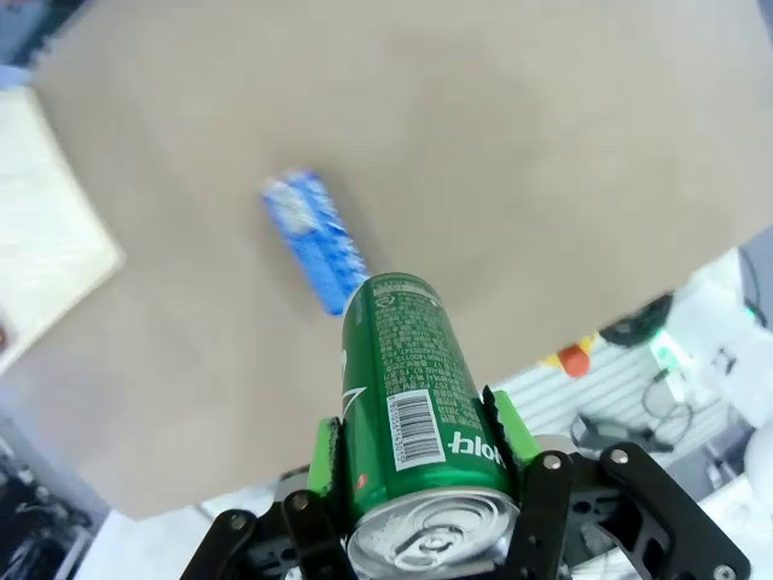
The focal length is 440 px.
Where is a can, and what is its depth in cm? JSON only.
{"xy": [433, 506], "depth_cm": 9.9}
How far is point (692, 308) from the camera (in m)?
0.553
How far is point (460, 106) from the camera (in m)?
0.373
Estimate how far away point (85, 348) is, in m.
0.479
